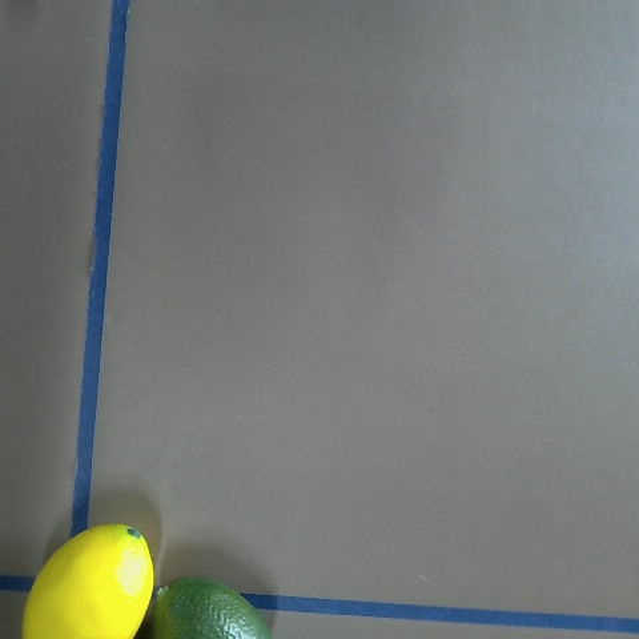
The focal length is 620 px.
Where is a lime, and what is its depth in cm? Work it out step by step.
Location: (207, 617)
Edge pixels: (151, 608), (254, 608)
Apparent size = 254 - 151 = 103 px
Actual size ~ 6.0 cm
Distance from the camera = focal length * actual size / apparent size = 620 * 6.0 / 103 = 36.1 cm
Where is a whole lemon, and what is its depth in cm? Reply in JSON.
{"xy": [92, 586], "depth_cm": 32.7}
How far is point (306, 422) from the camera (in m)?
0.38
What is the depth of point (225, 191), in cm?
36.1
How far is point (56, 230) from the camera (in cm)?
36.0
